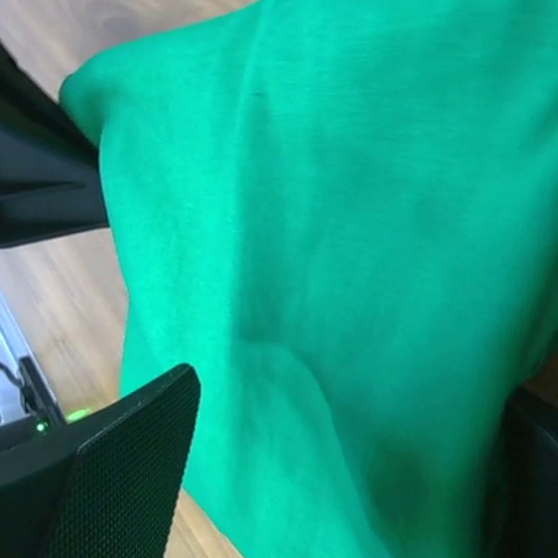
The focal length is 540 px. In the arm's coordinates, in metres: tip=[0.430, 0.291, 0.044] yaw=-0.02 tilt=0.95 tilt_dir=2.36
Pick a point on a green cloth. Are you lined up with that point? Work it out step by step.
Green cloth: at (392, 183)
Where the gripper would land if it went straight down: (330, 372)
Offset right in the picture ≈ 0.020 m
Offset up in the picture ≈ 0.052 m
Picture right, in the arm's axes = (cos(yaw), sin(yaw)) = (cos(-0.02), sin(-0.02)) = (1.000, -0.020)
Picture up, in the arm's axes = (-sin(yaw), cos(yaw)) = (0.020, 1.000)
Move = offset right × picture right + offset up × picture up = 0.020 × (1.000, -0.020) + 0.052 × (0.020, 1.000) = (0.021, 0.052) m
Goal = tip + move = (0.430, 0.291) + (0.021, 0.052) = (0.451, 0.343) m
Distance to move = √(0.021² + 0.052²) = 0.056 m
Lined up (within 0.02 m)? 0.056 ≥ 0.02, so no
